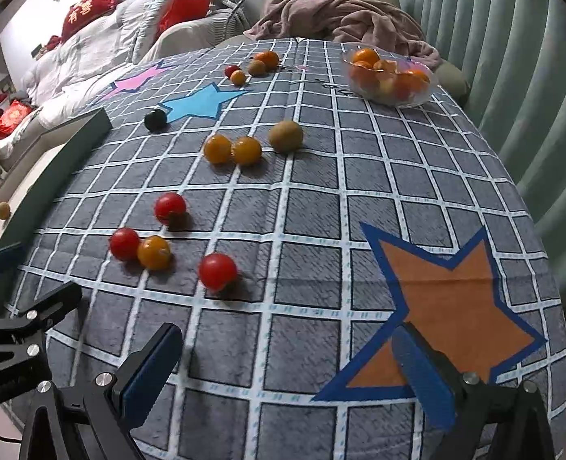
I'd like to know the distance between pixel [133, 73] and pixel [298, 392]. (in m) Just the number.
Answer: 0.740
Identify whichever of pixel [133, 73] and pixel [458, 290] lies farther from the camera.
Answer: pixel [133, 73]
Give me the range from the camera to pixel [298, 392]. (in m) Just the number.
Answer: 0.094
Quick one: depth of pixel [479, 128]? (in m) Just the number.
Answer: 0.607
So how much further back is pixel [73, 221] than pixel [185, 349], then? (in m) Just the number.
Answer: 0.059
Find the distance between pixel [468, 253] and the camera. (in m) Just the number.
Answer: 0.134
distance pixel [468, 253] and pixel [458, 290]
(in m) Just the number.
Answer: 0.032
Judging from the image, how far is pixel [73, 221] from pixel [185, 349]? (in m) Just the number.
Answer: 0.167
